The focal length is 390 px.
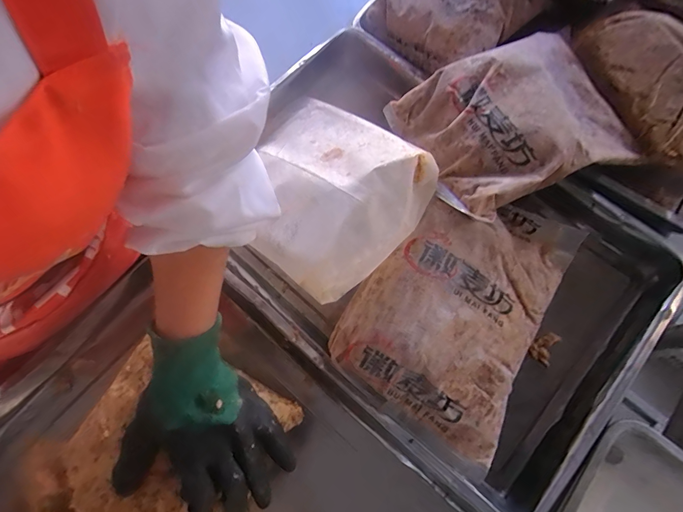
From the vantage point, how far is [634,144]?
504 millimetres

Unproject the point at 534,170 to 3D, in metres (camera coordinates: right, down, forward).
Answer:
(0.211, -0.093, 0.425)

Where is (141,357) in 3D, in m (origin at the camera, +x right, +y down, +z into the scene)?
(-0.216, 0.110, 0.420)

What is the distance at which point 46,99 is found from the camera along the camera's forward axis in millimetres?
165

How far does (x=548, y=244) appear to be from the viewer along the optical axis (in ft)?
1.604

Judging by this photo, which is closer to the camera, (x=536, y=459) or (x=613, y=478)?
(x=536, y=459)

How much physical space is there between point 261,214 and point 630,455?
53.8cm

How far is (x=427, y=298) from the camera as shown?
0.417 m

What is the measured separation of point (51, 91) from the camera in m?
0.165

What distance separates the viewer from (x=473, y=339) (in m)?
0.411

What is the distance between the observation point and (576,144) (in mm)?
435

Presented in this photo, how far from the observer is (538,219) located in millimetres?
490

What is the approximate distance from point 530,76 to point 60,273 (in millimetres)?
544

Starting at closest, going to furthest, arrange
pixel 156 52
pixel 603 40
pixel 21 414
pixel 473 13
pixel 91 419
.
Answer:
1. pixel 156 52
2. pixel 91 419
3. pixel 21 414
4. pixel 603 40
5. pixel 473 13

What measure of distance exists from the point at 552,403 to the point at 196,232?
45.0 cm

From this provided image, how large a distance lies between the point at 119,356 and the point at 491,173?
1.654ft

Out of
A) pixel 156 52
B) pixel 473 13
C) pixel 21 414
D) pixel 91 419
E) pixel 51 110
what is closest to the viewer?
pixel 51 110

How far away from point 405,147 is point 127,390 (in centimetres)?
38.9

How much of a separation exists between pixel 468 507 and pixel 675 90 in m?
0.559

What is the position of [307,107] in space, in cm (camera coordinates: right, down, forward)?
(-4.8, -20.9, 55.0)

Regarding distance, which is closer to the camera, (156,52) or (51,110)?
(51,110)

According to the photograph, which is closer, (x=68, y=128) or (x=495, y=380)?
(x=68, y=128)

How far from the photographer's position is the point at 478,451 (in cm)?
40.7
